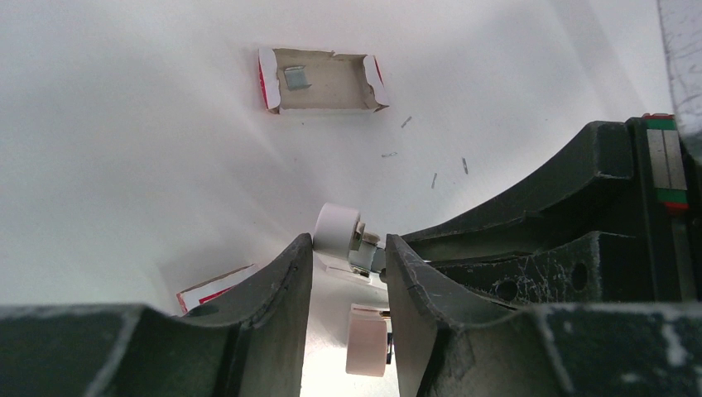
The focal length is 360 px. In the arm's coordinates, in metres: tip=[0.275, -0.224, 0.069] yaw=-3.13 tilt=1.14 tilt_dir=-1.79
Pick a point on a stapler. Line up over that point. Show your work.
Stapler: pixel (339, 231)
Going straight down, the gripper lands at: (348, 242)
Offset right in the image ≈ -0.006 m
Offset up in the image ≈ 0.004 m
Image right, in the arm's axes = (cos(yaw), sin(yaw)) = (cos(-3.13), sin(-3.13)) = (-1.000, -0.012)
Image up, in the arm's axes = (-sin(yaw), cos(yaw)) = (0.012, -1.000)
Move = offset right × image right + offset up × image up = -0.006 × (-1.000, -0.012) + 0.004 × (0.012, -1.000) = (0.006, -0.004) m
Target = tip + move = (0.275, -0.224) + (0.006, -0.004) = (0.281, -0.228) m
Length of the move = √(0.006² + (-0.004)²) = 0.007 m
Lined up before the move (within 0.02 m)? 0.007 < 0.02, so yes
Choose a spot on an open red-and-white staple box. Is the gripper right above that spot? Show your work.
Open red-and-white staple box: pixel (323, 80)
Going straight down, the gripper lands at: (348, 242)
Offset right in the image ≈ 0.010 m (measured parallel to the ground, though from here the point appears left of the landing spot)
Offset up in the image ≈ 0.109 m
Image right, in the arm's axes = (cos(yaw), sin(yaw)) = (cos(-3.13), sin(-3.13)) = (-1.000, -0.012)
Image up, in the arm's axes = (-sin(yaw), cos(yaw)) = (0.012, -1.000)
Move = offset right × image right + offset up × image up = 0.010 × (-1.000, -0.012) + 0.109 × (0.012, -1.000) = (-0.009, -0.109) m
Target = tip + move = (0.275, -0.224) + (-0.009, -0.109) = (0.266, -0.333) m
Length of the move = √((-0.009)² + (-0.109)²) = 0.109 m
Lined up (within 0.02 m)? 0.109 ≥ 0.02, so no
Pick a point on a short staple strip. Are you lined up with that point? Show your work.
Short staple strip: pixel (296, 77)
Going straight down, the gripper lands at: (348, 242)
Offset right in the image ≈ -0.007 m
Offset up in the image ≈ 0.106 m
Image right, in the arm's axes = (cos(yaw), sin(yaw)) = (cos(-3.13), sin(-3.13)) = (-1.000, -0.012)
Image up, in the arm's axes = (-sin(yaw), cos(yaw)) = (0.012, -1.000)
Move = offset right × image right + offset up × image up = -0.007 × (-1.000, -0.012) + 0.106 × (0.012, -1.000) = (0.008, -0.106) m
Target = tip + move = (0.275, -0.224) + (0.008, -0.106) = (0.283, -0.330) m
Length of the move = √(0.008² + (-0.106)²) = 0.106 m
Lined up (within 0.02 m)? 0.106 ≥ 0.02, so no
